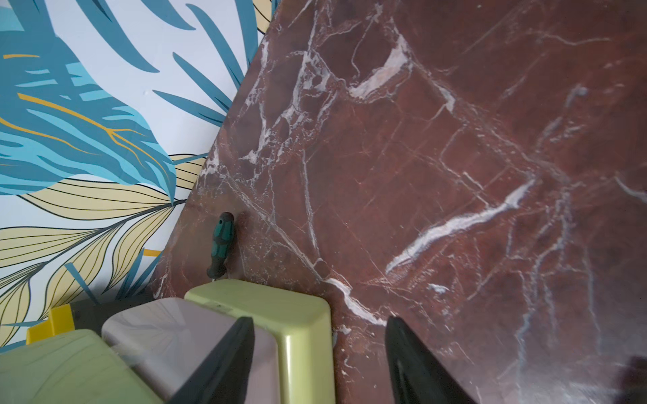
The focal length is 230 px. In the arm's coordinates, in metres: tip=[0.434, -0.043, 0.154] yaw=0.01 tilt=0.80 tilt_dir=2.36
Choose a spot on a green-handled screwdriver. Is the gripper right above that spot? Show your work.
Green-handled screwdriver: pixel (221, 244)
Where the gripper would land: (408, 268)
Offset right in the image ≈ -0.259 m
Offset up in the image ≈ 0.003 m
Image right, in the arm's axes = (cos(yaw), sin(yaw)) = (cos(0.01), sin(0.01)) = (1.000, 0.010)
Image up, in the arm's axes = (-sin(yaw), cos(yaw)) = (-0.010, 1.000)
Move = offset right * image right + offset up * image up = -0.259 * (1.000, 0.010) + 0.003 * (-0.010, 1.000) = (-0.259, 0.000) m
Goal = tip + move = (0.434, -0.043) + (-0.259, 0.000) = (0.175, -0.043) m
Distance to move = sqrt((-0.259)^2 + 0.000^2) = 0.259 m
Lined up (within 0.02 m)? 0.259 >= 0.02, so no
